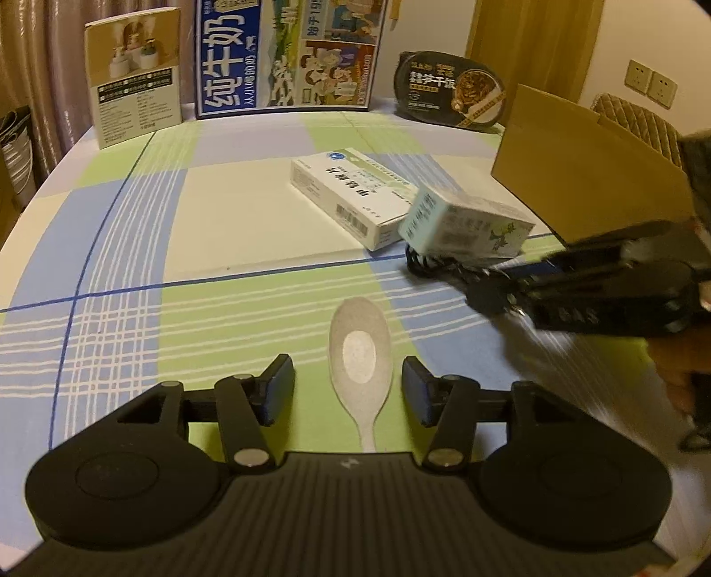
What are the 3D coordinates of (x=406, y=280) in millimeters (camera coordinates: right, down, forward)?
(39, -2, 230)

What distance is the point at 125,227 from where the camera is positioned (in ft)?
0.758

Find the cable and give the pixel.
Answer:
[437,265]

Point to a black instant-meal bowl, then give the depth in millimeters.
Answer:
(450,91), 474 millimeters

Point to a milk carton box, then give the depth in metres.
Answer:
(288,53), 0.389 metres

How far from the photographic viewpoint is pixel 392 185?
0.885 ft

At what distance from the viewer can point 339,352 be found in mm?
174

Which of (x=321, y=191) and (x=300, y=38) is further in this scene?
(x=300, y=38)

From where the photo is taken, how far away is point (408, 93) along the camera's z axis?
1.543 feet

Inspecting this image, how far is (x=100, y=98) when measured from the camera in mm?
287

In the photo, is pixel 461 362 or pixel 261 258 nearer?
pixel 461 362

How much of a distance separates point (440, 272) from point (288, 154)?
0.737ft

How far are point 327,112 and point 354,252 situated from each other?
34.5 centimetres

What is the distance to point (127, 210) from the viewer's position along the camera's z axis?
24.7cm

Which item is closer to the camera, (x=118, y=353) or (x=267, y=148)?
(x=118, y=353)

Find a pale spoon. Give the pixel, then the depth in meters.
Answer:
(360,355), 0.172 meters

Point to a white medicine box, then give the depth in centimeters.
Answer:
(466, 224), 20.0 centimeters

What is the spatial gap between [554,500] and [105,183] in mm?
405

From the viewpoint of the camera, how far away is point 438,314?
0.211m

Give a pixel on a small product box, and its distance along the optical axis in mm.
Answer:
[135, 75], 303 mm

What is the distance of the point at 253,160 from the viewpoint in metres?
0.331

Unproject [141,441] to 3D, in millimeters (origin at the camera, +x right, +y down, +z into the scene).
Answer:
(-45, 35, 56)

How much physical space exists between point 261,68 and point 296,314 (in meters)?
0.394
